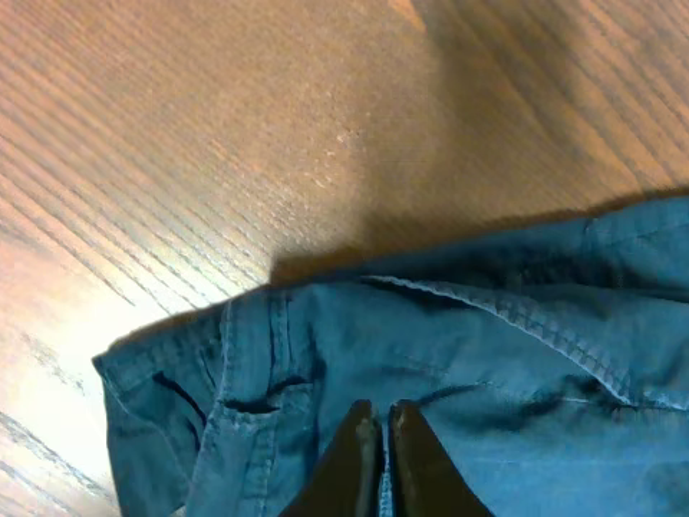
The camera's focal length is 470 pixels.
Taking 40 centimetres as the threshold, is the surface at (x=249, y=42) beyond it from the camera?
Answer: no
Taking 43 centimetres as the threshold, is the surface at (x=636, y=129) beyond it from the camera?
Answer: no
Taking 42 centimetres as the threshold, is the surface at (x=323, y=121) beyond it from the camera?
Answer: no
Taking 40 centimetres as the threshold, is the surface at (x=183, y=371) beyond it from the camera?
Answer: no
